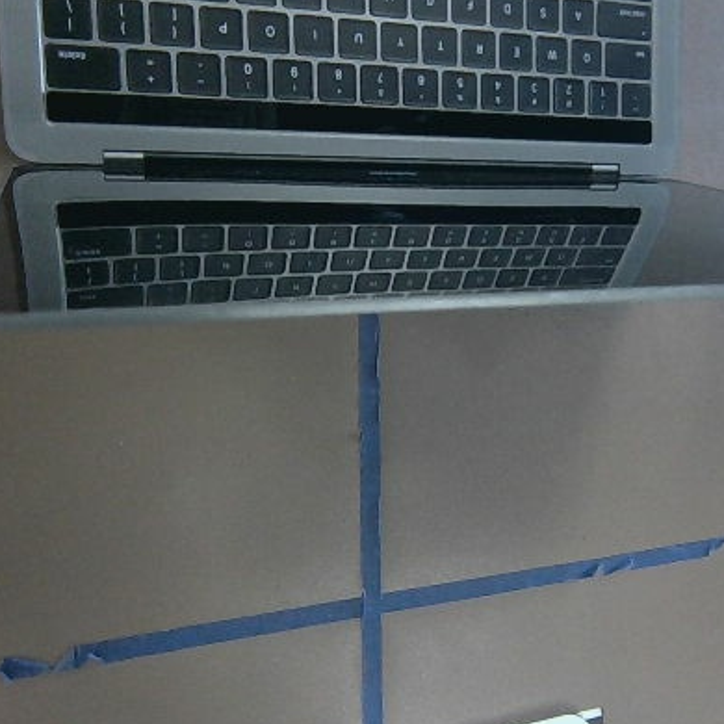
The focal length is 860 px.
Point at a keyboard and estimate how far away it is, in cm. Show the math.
Position in the image: (346, 17)
Edge pixels: (41, 3), (651, 26)
Apparent span = sqrt((651 - 41)^2 + (26 - 3)^2) = 610 px
Physical span: about 27.2 cm
Depth = focal length * physical span / apparent span = 860 * 27.2 / 610 = 38.3 cm
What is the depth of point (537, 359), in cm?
42.9
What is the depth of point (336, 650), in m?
0.406
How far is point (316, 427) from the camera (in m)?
0.389
